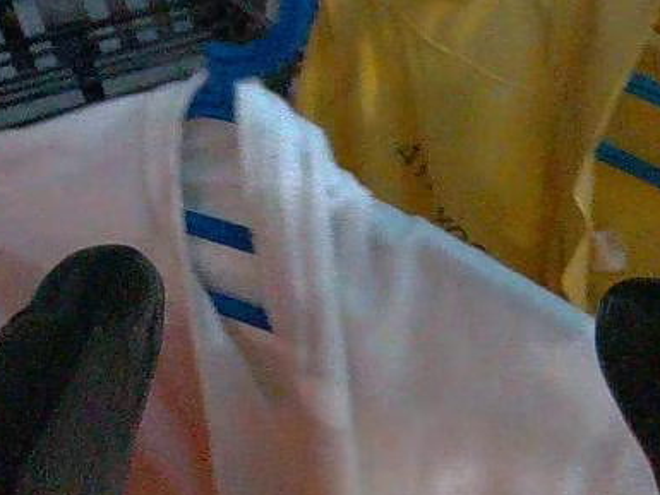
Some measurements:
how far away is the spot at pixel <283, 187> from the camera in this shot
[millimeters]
about 208 millimeters
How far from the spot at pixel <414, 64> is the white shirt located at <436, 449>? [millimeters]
about 210 millimeters
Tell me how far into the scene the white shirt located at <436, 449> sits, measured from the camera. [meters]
about 0.242 meters
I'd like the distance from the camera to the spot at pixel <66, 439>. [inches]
about 2.6 inches
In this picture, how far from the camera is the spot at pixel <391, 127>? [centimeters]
about 39.2 centimeters
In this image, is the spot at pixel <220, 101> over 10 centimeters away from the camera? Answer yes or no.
yes
